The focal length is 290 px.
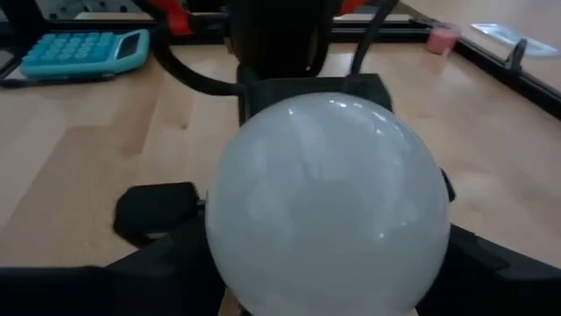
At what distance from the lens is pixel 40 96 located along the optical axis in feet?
1.14

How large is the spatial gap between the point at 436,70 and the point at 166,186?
0.47 metres

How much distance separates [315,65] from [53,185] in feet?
0.80

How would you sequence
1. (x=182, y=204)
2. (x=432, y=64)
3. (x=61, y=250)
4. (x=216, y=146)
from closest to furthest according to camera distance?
1. (x=182, y=204)
2. (x=61, y=250)
3. (x=216, y=146)
4. (x=432, y=64)

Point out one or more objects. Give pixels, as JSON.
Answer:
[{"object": "frosted white pear-shaped lightbulb", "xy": [329, 206]}]

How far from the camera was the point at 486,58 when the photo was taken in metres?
0.47

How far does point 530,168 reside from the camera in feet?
0.97

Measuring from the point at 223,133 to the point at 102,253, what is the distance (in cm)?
15.9

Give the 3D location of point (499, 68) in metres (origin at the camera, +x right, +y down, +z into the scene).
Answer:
(0.344, -0.144, 0.444)

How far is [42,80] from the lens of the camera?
0.37 meters

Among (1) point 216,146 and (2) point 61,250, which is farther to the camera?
(1) point 216,146

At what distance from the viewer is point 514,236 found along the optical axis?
231 mm

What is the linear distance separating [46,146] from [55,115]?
5.7cm

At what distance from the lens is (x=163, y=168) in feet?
0.88

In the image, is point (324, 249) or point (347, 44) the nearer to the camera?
point (324, 249)

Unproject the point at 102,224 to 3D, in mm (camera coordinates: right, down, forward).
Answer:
(-138, 50, 221)

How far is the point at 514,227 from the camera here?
0.781 ft

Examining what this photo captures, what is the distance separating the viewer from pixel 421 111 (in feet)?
1.20
